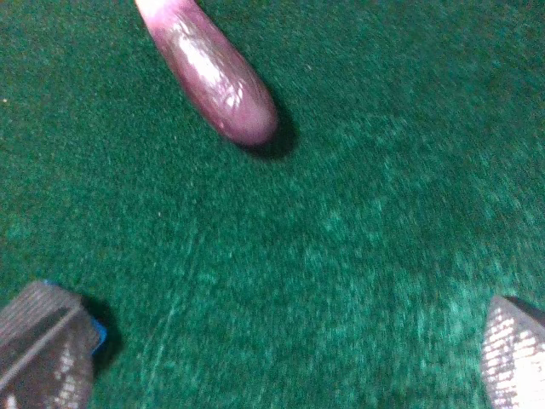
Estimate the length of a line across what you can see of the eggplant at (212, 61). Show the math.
Physical size ≈ 4.0 cm
Edge pixels: (181, 85), (233, 47)
Size in the image = √((233 − 181)² + (85 − 47)²) = 64 px
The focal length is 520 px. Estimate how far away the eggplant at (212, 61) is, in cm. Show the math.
Depth = focal length × physical size ÷ size in the image = 520 × 4.0 ÷ 64 = 32.5 cm
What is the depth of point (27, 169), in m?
0.348
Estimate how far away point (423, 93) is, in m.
0.355
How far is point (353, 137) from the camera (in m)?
0.351
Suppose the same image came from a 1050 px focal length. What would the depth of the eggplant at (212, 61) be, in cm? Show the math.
Depth = focal length × physical size ÷ size in the image = 1050 × 4.0 ÷ 64 = 65.6 cm
